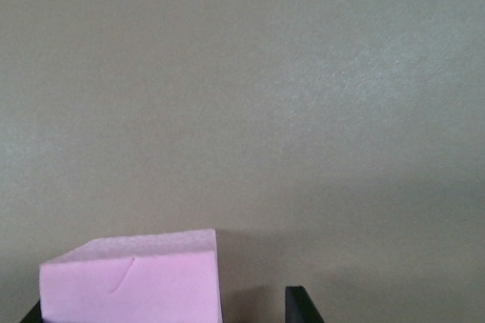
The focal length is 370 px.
> Quick one: lateral offset from the jaws to the pink block at (131, 309) in centimeters?
left by 1.2 centimeters
